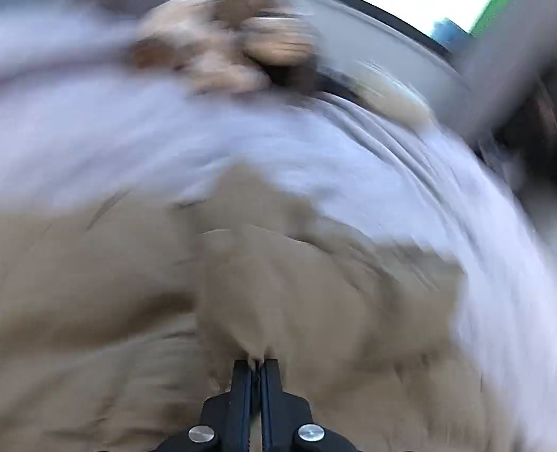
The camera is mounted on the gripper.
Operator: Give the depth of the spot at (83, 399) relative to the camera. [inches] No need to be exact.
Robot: Roughly 5 in
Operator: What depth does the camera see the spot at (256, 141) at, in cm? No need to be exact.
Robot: Roughly 46 cm
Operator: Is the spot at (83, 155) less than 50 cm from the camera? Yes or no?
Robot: Yes
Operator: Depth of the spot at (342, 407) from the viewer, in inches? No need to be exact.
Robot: Roughly 7 in
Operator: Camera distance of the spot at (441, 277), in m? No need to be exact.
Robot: Roughly 0.24 m
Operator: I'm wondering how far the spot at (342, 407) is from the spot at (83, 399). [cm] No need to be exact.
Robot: Roughly 16 cm
